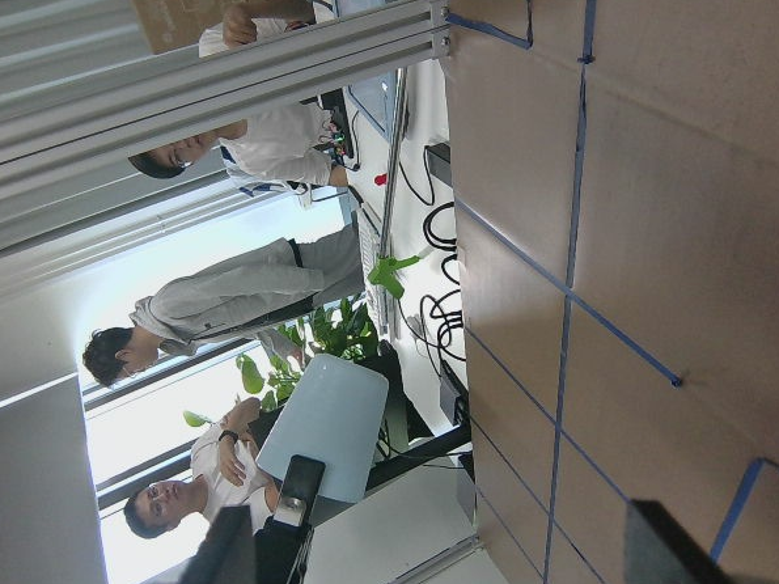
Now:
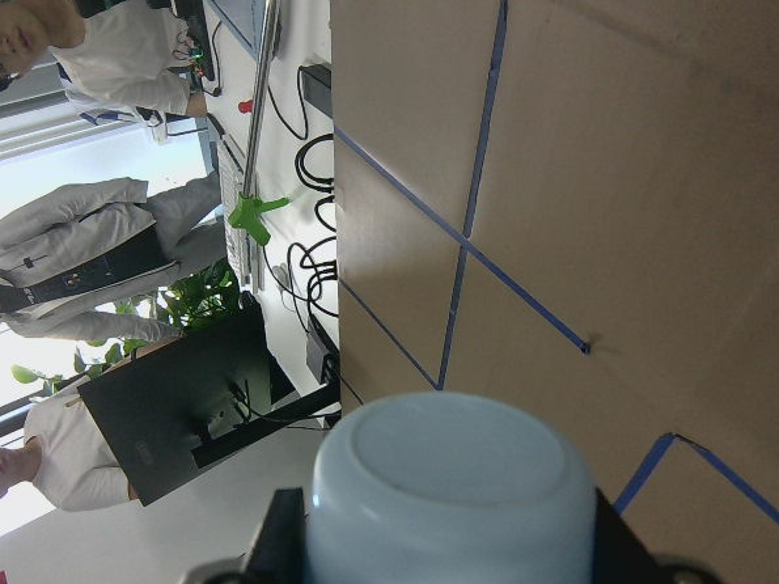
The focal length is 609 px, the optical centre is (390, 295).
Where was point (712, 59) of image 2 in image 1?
[745, 142]
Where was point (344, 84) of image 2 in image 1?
[461, 161]
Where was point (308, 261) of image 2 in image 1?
[438, 311]
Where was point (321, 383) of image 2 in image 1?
[454, 424]
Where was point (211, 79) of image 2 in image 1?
[351, 157]
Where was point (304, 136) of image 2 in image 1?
[431, 204]
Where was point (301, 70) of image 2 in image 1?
[426, 148]
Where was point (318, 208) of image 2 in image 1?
[444, 265]
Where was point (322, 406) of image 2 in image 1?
[456, 445]
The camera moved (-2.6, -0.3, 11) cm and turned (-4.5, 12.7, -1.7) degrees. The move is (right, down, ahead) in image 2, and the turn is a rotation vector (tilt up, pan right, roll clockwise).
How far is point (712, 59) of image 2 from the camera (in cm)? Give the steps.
In image 1: (745, 142)
Lens distortion: small
Without the rotation = (745, 142) rotated by (4.5, -12.7, 1.7) degrees = (592, 115)
Parallax in x = 592 - 712 = -120 px
Pixels from centre = 592 - 390 = 202 px
Depth = (focal length · move right - pixels from centre · move ahead) / parallax = (609 · (-2.6) - 202 · 11) / (-120) = (-1583.4 - 2222) / (-120) = -3805.4 / (-120) = 31.7 cm
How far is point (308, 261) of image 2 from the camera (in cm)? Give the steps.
In image 1: (438, 311)
Lens distortion: small
Without the rotation = (438, 311) rotated by (4.5, -12.7, 1.7) degrees = (302, 262)
Parallax in x = 302 - 308 = -6 px, too small to triangulate
Estimated depth ≈ 115.3 cm
